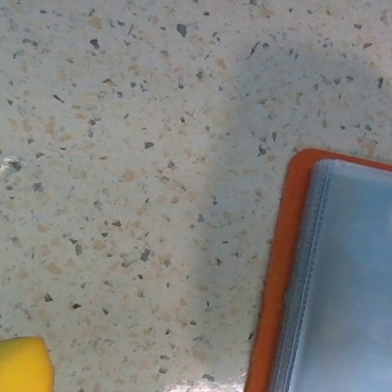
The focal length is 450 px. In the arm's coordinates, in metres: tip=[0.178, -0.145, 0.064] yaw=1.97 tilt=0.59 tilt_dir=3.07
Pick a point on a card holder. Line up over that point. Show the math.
Card holder: at (390, 305)
Going straight down, the gripper lands at: (221, 312)
Error right in the image ~ 0.055 m
Error up in the image ~ 0.002 m
Image right, in the arm's axes = (cos(yaw), sin(yaw)) = (cos(1.97), sin(1.97)) = (-0.389, 0.921)
Image up, in the arm's axes = (-sin(yaw), cos(yaw)) = (-0.921, -0.389)
Move = error right * image right + error up * image up = 0.055 * (-0.389, 0.921) + 0.002 * (-0.921, -0.389) = (-0.023, 0.050) m
Goal = tip + move = (0.178, -0.145) + (-0.023, 0.050) = (0.155, -0.095) m
Distance to move = sqrt((-0.023)**2 + 0.050**2) = 0.055 m
Lined up before moving (within 0.02 m)? 0.055 >= 0.02, so no
